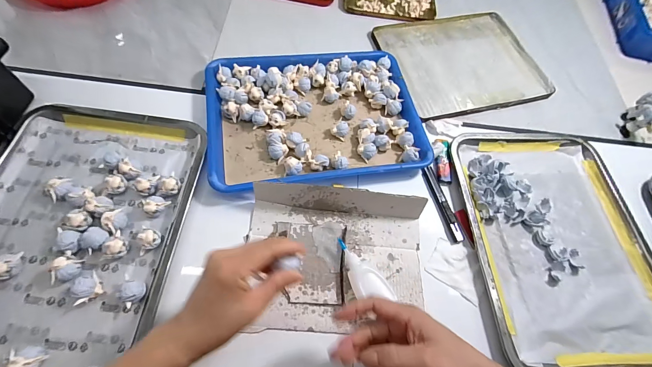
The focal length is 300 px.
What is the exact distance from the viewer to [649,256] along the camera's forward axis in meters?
0.40

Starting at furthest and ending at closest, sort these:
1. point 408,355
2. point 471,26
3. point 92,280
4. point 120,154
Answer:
1. point 471,26
2. point 120,154
3. point 92,280
4. point 408,355

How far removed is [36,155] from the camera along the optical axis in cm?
41.9

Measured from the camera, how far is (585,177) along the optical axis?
1.520 feet

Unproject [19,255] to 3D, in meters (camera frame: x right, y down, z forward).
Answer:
(-0.357, 0.084, 0.349)

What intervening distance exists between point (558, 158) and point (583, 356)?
0.28 metres

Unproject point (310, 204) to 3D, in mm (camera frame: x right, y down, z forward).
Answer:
(-22, 28, 415)

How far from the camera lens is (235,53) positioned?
0.54 m

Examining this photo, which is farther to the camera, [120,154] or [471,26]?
[471,26]

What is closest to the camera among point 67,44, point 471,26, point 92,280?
point 92,280

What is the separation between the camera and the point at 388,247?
41.5 cm

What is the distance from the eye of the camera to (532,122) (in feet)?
1.72

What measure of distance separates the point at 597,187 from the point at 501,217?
0.16 m

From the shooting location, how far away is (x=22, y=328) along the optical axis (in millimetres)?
329

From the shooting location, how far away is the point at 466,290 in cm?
40.0

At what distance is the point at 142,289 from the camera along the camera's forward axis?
0.35 m

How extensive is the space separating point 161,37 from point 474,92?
573 millimetres

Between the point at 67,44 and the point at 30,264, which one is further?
the point at 67,44

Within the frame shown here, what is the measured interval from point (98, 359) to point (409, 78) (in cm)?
59.5

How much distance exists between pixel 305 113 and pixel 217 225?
0.712ft

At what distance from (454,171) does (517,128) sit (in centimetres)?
15.7

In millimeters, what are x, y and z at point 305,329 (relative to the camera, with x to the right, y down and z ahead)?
(-24, 175, 360)

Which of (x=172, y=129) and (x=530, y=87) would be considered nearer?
(x=172, y=129)
